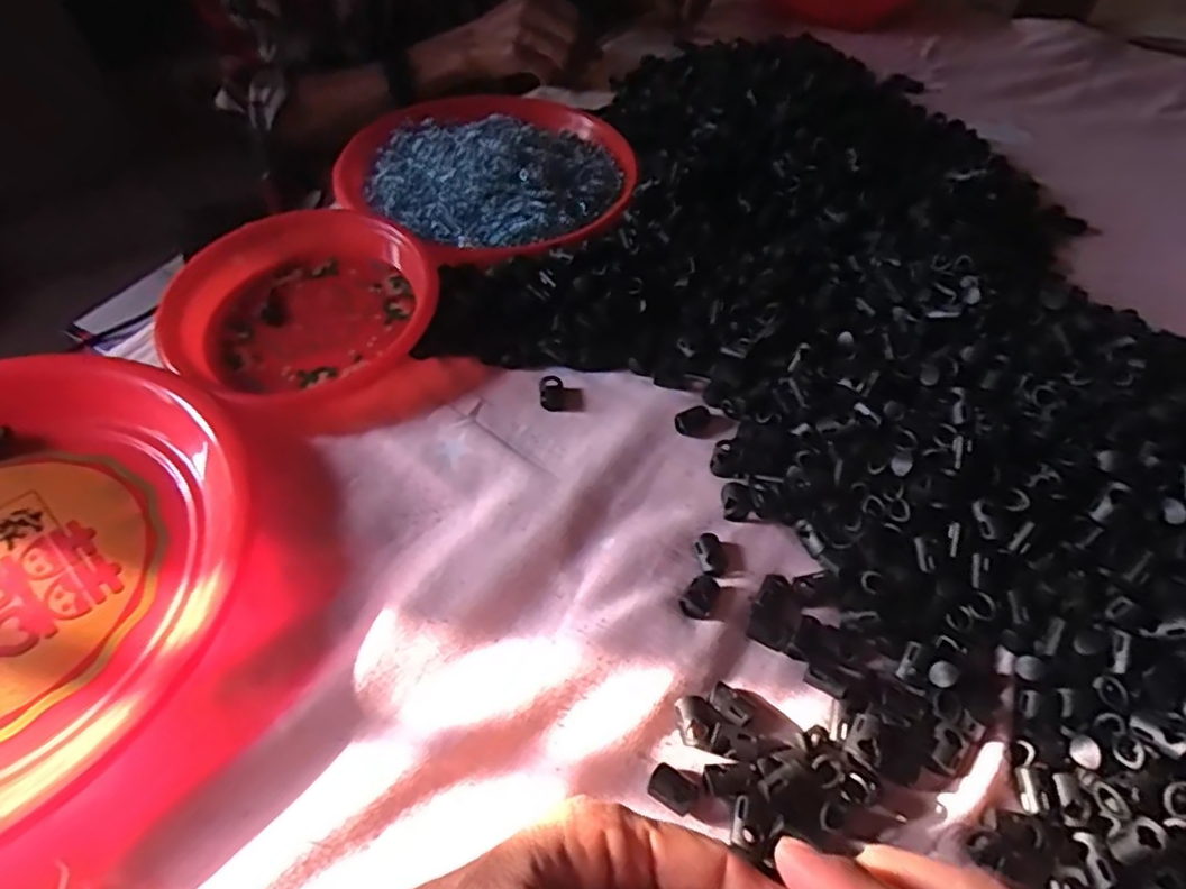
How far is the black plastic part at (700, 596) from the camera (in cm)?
31.9
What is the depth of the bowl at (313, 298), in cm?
42.5
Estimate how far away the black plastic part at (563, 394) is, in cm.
40.5
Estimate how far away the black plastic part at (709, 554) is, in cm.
33.5
